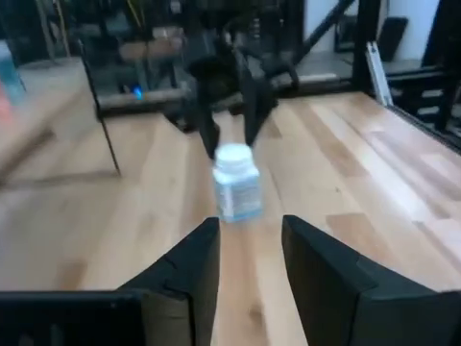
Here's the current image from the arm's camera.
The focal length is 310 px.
[request] Hey, is the hand aimed at the white bottle near (235, 171) to within about 40mm? Reply YES or NO.
[reply] NO.
[request] How far does the hand need to go straight ahead to be even with the white bottle near (235, 171)? Measure in mm. No need to be exact. Digits only.
[reply] 221
